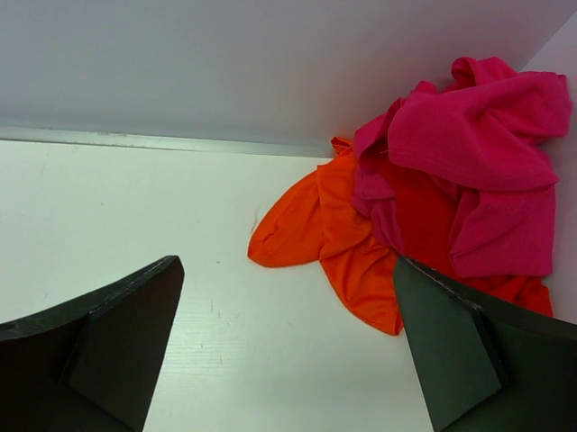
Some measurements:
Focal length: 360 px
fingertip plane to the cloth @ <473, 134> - 6.3 inches.
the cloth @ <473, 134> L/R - Right.
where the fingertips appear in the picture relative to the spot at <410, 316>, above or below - Above.
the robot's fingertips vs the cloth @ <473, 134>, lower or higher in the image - Lower.
